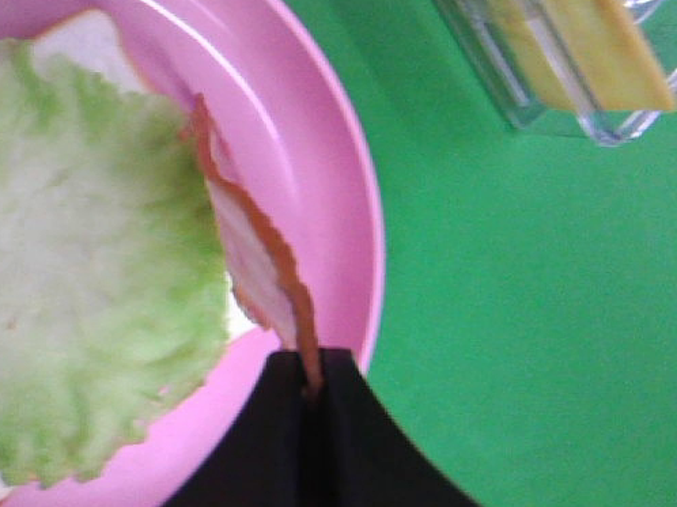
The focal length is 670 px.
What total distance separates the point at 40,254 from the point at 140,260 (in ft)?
0.087

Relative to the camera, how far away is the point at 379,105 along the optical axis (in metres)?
0.251

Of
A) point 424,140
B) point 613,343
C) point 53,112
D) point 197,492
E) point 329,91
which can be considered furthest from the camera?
point 613,343

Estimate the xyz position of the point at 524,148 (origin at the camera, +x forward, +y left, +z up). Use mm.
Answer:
(283, -77, 44)

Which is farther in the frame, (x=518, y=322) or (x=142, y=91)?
(x=518, y=322)

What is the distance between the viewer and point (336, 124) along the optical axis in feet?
0.702

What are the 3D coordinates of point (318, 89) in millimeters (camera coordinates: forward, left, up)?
(210, 6, 52)

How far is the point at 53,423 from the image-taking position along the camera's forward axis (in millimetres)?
185

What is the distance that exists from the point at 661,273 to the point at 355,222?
0.585ft

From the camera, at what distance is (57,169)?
17.8 centimetres

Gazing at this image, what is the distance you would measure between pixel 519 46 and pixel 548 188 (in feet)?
0.242

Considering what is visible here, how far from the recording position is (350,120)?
0.695 feet

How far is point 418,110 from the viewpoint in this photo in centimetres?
25.9

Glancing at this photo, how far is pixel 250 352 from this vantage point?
0.763 feet

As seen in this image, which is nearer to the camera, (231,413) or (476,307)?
(231,413)

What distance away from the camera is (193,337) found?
0.201 m

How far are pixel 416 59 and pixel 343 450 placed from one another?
200 mm

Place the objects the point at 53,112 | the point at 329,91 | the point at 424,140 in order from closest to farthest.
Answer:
1. the point at 53,112
2. the point at 329,91
3. the point at 424,140

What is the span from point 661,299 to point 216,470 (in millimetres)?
297

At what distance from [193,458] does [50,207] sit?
0.094 meters

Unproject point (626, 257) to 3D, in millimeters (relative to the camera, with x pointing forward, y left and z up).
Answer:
(315, -130, -2)

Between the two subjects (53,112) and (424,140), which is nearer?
(53,112)

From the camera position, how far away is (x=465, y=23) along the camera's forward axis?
0.834 ft
